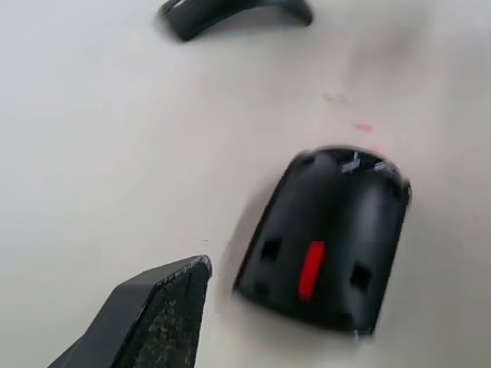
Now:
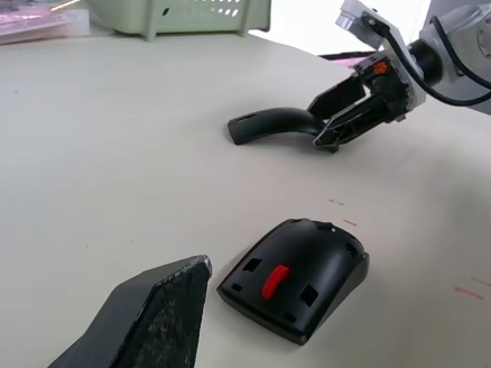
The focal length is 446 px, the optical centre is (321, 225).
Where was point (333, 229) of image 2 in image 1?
[356, 158]
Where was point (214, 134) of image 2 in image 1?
[145, 30]
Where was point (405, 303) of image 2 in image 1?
[466, 235]
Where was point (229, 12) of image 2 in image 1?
out of view
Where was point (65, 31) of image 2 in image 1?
out of view
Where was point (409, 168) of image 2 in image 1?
[409, 25]
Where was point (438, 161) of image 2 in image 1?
[440, 5]
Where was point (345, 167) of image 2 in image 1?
[332, 43]
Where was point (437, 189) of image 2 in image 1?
[451, 48]
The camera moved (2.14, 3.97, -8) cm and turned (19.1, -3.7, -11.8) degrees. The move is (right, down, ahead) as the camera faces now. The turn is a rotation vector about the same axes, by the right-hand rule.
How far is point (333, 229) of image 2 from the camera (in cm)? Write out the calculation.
In image 1: (356, 158)
Lens distortion: small
Without the rotation = (356, 158) rotated by (-19.1, 3.7, 11.8) degrees = (383, 319)
Shift in y = 319 - 229 = 90 px
Pixels from centre = 319 - 225 = 94 px
Depth = (focal length * move down - pixels from centre * move ahead) / shift = (446 * 3.97 - 94 * (-8)) / 90 = (1770.62 - (-752)) / 90 = 2522.62 / 90 = 28.0 cm
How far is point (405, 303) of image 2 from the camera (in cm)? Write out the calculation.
In image 1: (466, 235)
Lens distortion: small
Without the rotation = (466, 235) rotated by (-19.1, 3.7, 11.8) degrees = (490, 429)
Shift in y = 429 - 303 = 126 px
Pixels from centre = 429 - 225 = 204 px
Depth = (focal length * move down - pixels from centre * move ahead) / shift = (446 * 3.97 - 204 * (-8)) / 126 = (1770.62 - (-1632)) / 126 = 3402.62 / 126 = 27.0 cm
